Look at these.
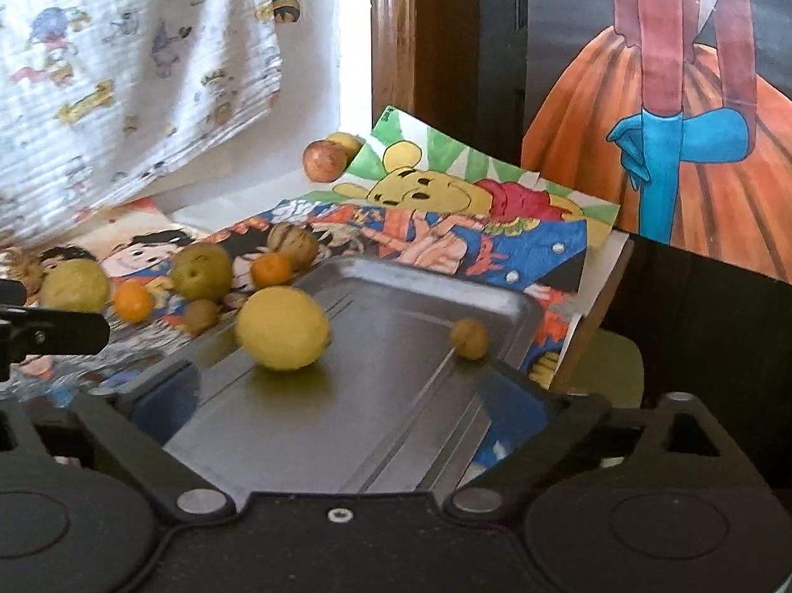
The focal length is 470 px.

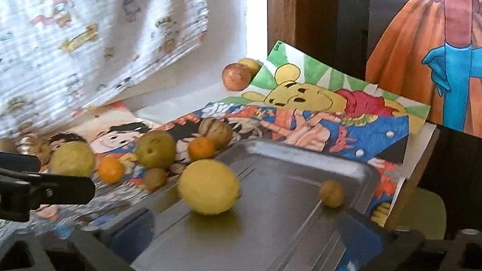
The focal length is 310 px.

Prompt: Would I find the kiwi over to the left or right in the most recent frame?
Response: Left

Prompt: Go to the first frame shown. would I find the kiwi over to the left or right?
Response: Left

